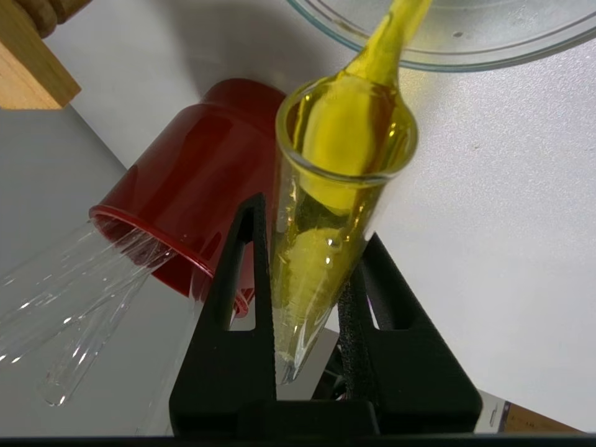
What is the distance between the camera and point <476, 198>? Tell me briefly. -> Roughly 186 millimetres from the viewpoint.
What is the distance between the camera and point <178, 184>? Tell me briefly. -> Roughly 152 millimetres from the viewpoint.
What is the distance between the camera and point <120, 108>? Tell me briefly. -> Roughly 272 millimetres from the viewpoint.
